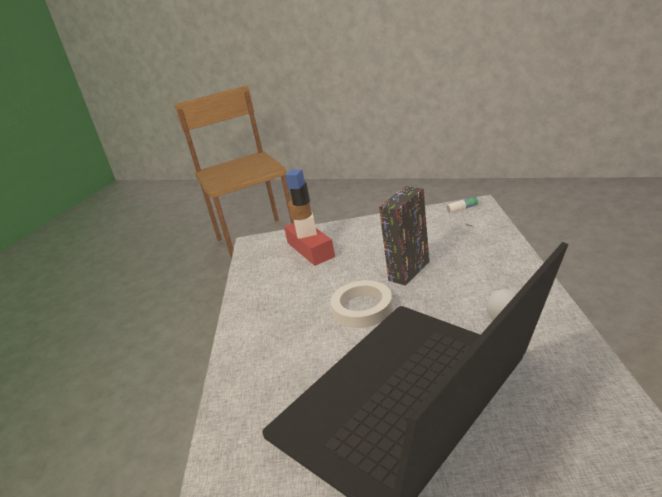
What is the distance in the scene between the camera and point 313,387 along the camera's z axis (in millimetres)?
779

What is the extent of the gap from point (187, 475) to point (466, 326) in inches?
18.61

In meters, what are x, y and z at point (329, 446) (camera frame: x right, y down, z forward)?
(-0.002, 0.255, 0.682)

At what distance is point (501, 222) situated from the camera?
1.129 meters

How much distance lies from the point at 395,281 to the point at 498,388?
1.034 ft

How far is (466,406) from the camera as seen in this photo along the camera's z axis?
600 millimetres

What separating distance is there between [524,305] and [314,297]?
47.3cm

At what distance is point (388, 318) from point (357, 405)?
19.4 centimetres

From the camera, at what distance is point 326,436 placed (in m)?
0.696

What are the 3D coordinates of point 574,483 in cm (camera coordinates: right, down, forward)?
(27.6, 26.6, 59.8)

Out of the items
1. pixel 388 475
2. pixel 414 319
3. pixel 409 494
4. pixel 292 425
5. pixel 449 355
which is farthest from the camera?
pixel 414 319

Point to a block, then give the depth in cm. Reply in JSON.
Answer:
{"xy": [311, 245], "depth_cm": 108.3}

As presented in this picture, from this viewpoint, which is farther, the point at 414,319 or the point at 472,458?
the point at 414,319

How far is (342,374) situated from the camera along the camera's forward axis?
792mm

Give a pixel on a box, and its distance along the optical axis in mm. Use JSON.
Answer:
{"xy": [405, 234], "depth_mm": 944}

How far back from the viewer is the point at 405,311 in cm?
90.0

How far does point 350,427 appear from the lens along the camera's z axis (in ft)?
2.306

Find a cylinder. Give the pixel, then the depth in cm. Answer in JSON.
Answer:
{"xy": [300, 195], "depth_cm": 107.1}

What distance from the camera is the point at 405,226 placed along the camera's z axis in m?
0.938

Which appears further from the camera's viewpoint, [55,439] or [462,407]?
[55,439]
